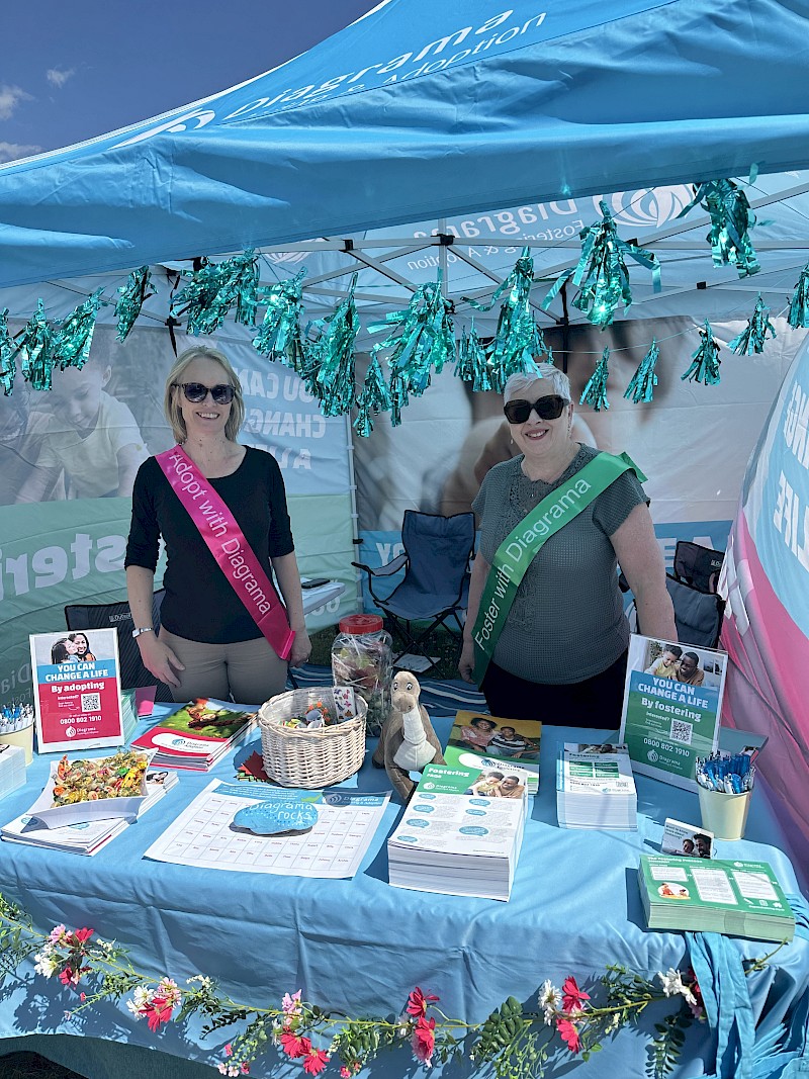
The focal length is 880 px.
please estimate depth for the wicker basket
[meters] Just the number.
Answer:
1.76
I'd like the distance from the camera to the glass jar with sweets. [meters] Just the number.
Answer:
1.93
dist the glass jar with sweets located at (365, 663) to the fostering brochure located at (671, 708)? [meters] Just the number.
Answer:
0.65
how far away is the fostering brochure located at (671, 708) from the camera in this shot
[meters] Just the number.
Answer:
1.77
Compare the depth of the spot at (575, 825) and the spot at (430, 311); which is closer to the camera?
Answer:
spot at (575, 825)
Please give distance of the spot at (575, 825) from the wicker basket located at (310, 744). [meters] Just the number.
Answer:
0.54
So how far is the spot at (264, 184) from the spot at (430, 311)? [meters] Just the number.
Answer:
0.47
